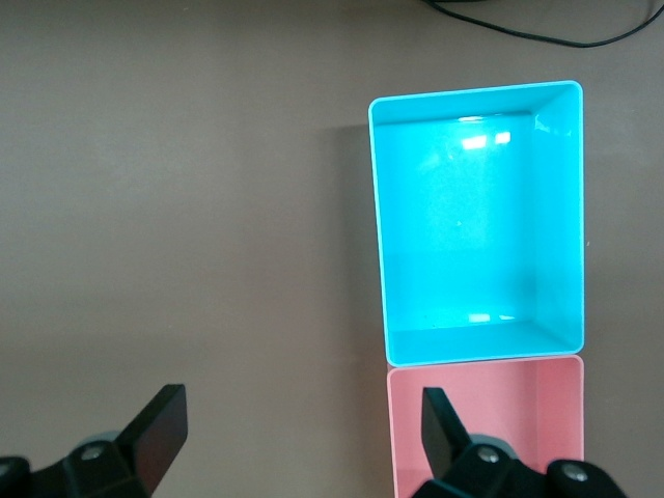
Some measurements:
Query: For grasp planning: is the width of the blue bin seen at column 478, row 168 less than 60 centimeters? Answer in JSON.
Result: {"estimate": true}
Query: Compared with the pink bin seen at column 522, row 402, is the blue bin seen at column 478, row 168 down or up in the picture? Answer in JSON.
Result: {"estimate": "up"}
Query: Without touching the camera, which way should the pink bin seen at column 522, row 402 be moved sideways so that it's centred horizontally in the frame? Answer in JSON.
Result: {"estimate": "left"}
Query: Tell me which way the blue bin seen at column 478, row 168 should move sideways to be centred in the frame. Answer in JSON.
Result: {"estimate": "left"}
